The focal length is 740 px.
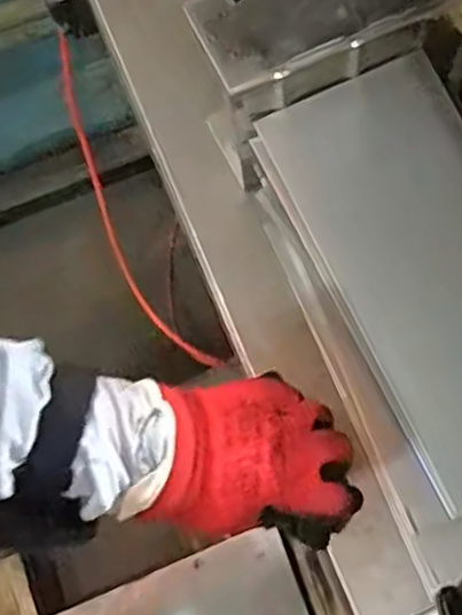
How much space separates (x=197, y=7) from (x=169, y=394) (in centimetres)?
22.3

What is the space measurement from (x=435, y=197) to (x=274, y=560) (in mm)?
893

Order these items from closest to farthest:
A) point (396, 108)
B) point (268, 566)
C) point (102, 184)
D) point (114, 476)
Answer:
point (114, 476) < point (396, 108) < point (268, 566) < point (102, 184)

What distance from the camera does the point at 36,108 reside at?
143.8cm

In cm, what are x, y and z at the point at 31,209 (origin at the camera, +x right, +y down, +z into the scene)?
(-42.3, -21.7, 164.3)

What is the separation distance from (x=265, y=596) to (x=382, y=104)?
0.96m

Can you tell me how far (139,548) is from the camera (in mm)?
1254

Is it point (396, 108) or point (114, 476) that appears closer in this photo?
point (114, 476)

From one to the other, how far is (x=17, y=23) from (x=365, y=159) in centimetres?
85.3

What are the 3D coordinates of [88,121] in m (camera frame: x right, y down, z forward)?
(-0.285, -0.380, 1.518)

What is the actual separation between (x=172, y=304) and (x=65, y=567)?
0.61 metres

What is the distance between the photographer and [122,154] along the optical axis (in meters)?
1.58

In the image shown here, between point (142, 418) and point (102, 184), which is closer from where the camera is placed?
point (142, 418)

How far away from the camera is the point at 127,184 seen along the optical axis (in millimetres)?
1602

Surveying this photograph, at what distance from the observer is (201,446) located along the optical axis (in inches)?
15.69

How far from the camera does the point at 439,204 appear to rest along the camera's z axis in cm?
47.9

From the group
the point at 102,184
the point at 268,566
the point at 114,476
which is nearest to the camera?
the point at 114,476

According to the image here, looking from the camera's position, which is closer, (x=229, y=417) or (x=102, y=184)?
(x=229, y=417)

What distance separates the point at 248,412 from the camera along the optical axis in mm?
409

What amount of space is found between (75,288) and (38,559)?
664mm

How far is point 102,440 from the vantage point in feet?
1.29

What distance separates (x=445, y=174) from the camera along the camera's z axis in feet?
1.55

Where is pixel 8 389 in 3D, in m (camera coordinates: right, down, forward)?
(-0.105, 0.038, 0.378)
